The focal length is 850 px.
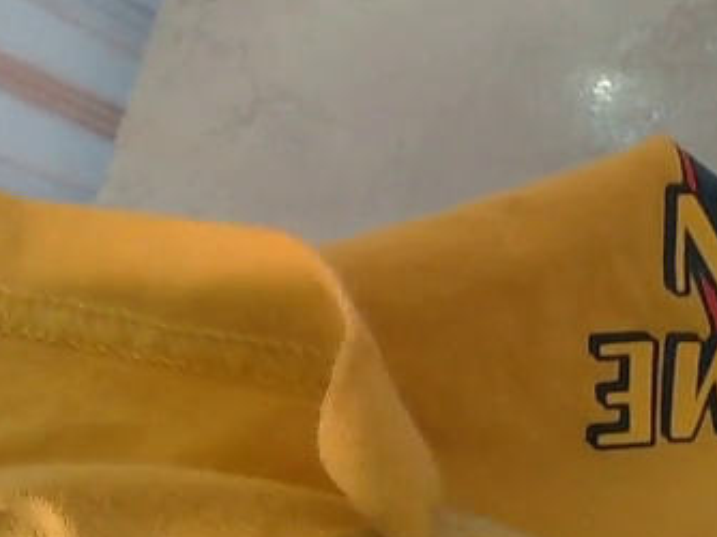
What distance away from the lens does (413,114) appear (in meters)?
0.480

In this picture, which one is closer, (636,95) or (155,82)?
(636,95)

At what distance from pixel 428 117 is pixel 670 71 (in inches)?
5.71

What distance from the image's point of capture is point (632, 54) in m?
0.382

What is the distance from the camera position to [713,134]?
34.0 cm

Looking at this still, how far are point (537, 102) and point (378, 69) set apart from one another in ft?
0.435

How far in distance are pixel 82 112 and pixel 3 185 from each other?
0.328ft

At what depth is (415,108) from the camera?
1.579ft

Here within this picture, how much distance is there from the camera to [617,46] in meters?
0.390

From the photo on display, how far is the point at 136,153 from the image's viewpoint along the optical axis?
0.720m

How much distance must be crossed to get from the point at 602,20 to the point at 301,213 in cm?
21.6

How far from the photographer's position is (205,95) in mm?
665

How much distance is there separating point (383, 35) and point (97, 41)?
392 mm

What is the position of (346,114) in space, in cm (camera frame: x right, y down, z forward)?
(-0.7, -9.5, 52.6)

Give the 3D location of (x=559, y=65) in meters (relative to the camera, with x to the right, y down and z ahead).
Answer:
(0.100, -0.101, 0.413)

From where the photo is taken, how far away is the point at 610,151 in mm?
375

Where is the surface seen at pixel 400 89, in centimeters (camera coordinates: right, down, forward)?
(2.5, -10.6, 49.6)

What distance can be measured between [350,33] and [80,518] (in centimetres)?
48.9

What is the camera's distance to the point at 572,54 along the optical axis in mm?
409
